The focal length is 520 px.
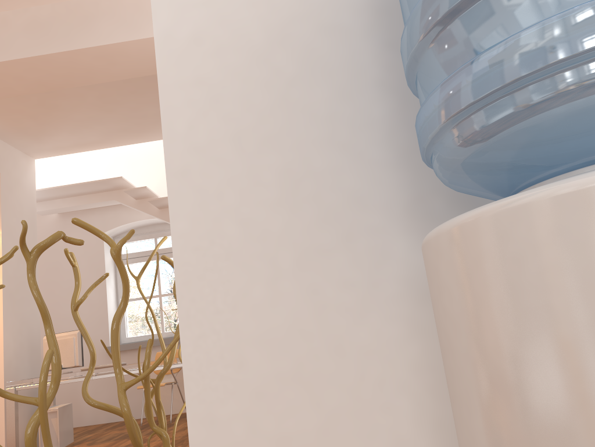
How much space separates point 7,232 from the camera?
568 cm

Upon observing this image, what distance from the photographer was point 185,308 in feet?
2.60

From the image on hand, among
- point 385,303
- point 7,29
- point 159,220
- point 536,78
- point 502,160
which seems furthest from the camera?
point 159,220

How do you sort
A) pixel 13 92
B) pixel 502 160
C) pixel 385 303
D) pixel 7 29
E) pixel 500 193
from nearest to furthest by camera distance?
pixel 502 160 → pixel 500 193 → pixel 385 303 → pixel 7 29 → pixel 13 92

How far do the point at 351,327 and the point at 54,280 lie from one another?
298 inches

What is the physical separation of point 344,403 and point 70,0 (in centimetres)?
394

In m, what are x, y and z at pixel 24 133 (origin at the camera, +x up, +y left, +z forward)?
(1.00, 3.05, 5.74)

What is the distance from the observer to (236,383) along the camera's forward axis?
0.76m

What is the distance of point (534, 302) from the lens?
389 mm

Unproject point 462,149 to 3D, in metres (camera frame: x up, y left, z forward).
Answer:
(0.07, -0.16, 0.50)

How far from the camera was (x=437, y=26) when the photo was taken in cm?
50

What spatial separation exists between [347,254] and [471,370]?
36cm

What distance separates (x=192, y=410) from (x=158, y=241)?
9.17m

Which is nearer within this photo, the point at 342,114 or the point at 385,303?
the point at 385,303

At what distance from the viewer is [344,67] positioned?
85cm

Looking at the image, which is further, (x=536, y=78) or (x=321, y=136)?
(x=321, y=136)

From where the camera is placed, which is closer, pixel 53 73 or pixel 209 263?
pixel 209 263

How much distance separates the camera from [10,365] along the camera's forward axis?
539 centimetres

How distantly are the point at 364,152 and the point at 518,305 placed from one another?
1.52ft

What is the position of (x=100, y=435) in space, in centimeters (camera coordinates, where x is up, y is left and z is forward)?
(-243, 227, 593)

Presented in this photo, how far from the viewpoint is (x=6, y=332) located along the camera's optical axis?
5416mm

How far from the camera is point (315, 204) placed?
2.66ft

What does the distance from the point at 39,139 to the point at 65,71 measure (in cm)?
237
